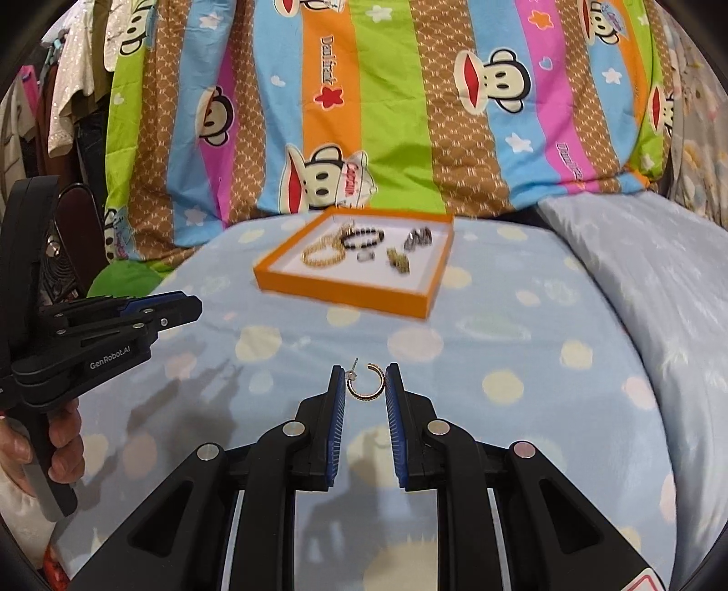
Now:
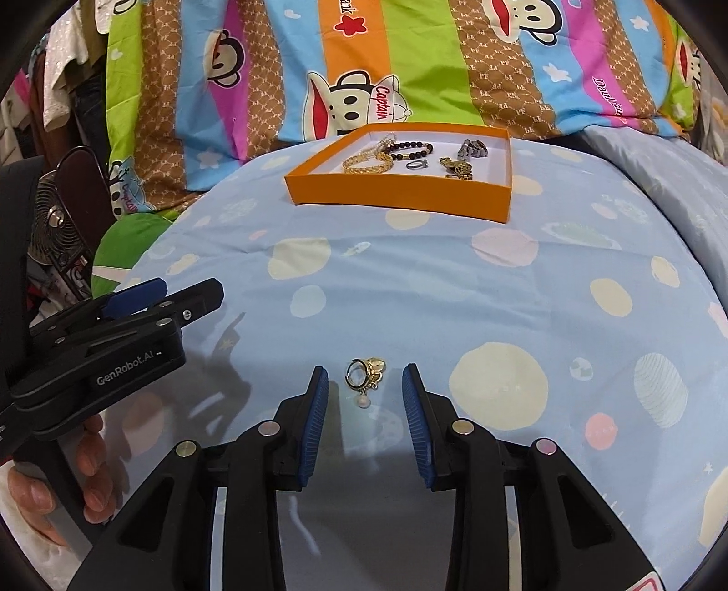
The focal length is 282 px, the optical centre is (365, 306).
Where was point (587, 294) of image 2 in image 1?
[478, 386]
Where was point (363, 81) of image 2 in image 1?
[335, 156]
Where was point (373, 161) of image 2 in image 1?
[329, 251]
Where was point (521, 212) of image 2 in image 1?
[442, 308]
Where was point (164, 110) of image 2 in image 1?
[157, 165]
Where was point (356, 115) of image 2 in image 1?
[326, 191]
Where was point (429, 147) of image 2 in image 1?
[381, 235]
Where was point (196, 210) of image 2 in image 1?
[181, 276]
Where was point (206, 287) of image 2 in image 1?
moved
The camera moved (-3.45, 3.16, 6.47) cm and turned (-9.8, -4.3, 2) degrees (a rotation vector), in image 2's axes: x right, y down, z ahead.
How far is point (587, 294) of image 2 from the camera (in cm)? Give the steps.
In image 1: (478, 386)
Lens distortion: too large to triangulate
Depth by eye ~ 13.6 cm
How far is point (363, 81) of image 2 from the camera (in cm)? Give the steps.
In image 1: (335, 156)
Lens distortion: too large to triangulate
Depth by eye ~ 42.8 cm
